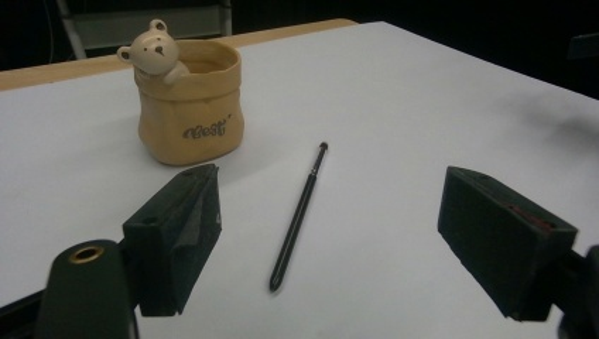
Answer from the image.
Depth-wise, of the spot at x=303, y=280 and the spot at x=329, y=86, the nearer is the spot at x=303, y=280.
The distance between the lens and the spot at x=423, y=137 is 0.323 metres.
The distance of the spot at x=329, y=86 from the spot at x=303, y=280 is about 0.267 metres.
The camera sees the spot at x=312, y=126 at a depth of 0.316 metres.
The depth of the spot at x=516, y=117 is 0.380 metres.
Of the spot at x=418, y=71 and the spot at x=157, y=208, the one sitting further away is the spot at x=418, y=71.
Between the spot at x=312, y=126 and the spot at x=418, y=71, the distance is 0.243 metres.
